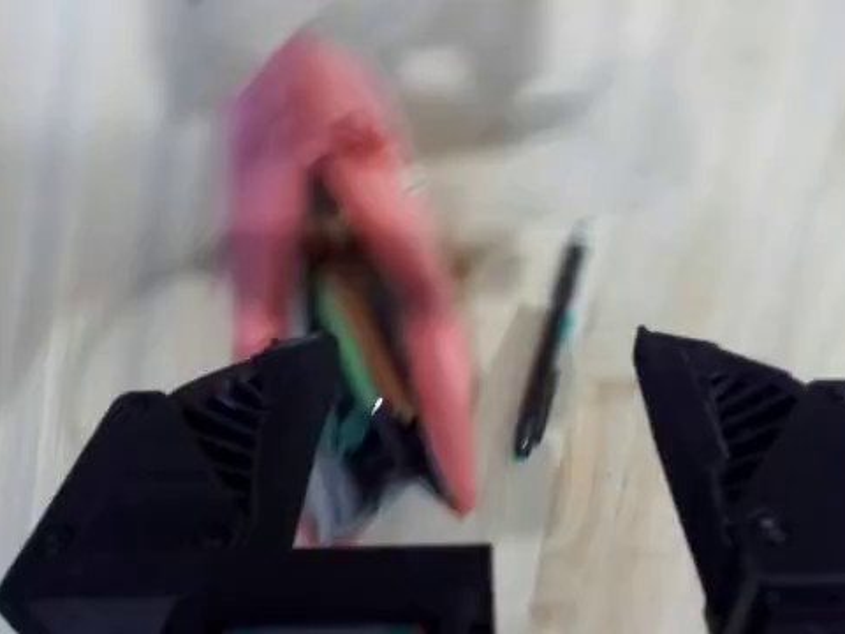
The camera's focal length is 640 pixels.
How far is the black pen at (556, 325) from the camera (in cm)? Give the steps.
Physical span ~ 13.8 cm
Edge pixels: (523, 458), (580, 231)
Span in the image = sqrt((580 - 523)**2 + (458 - 231)**2) = 234 px
Depth = focal length * physical span / span in the image = 640 * 13.8 / 234 = 37.7 cm
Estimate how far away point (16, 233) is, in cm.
31.2
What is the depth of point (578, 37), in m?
0.354
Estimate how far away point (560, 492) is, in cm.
39.8
